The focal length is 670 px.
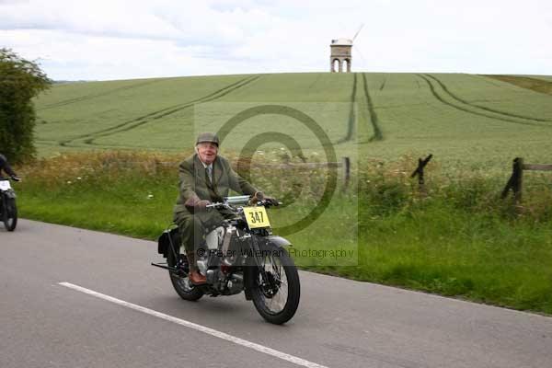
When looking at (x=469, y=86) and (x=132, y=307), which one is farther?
(x=469, y=86)

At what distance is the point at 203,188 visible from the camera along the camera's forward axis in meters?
7.43

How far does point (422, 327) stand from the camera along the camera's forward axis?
650 centimetres

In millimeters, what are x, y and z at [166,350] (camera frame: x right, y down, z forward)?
(-942, 1443, 5832)

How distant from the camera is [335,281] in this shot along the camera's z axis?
879cm

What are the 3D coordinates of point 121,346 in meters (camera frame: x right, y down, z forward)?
(-1.37, 1.44, 5.98)

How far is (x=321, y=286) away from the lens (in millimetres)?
8500

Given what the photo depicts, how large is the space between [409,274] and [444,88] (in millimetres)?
43321

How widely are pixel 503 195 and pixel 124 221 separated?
7676mm

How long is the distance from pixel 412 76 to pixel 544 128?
31373 mm

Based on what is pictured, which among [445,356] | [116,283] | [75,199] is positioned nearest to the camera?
[445,356]

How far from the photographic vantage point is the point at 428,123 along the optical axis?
3475 cm

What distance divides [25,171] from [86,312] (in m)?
16.1

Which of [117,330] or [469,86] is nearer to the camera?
[117,330]

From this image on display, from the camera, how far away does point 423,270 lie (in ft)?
29.0

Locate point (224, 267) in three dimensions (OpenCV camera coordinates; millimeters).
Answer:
(-552, 884, 7164)

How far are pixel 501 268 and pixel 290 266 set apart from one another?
3.62 meters

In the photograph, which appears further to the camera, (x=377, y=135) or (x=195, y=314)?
(x=377, y=135)

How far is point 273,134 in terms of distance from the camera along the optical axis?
30.6 m

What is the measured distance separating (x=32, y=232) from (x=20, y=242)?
1413 mm

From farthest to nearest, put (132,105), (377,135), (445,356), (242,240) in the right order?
(132,105) → (377,135) → (242,240) → (445,356)

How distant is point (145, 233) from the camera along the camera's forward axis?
13172 millimetres

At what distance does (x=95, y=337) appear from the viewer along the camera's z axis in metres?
6.29
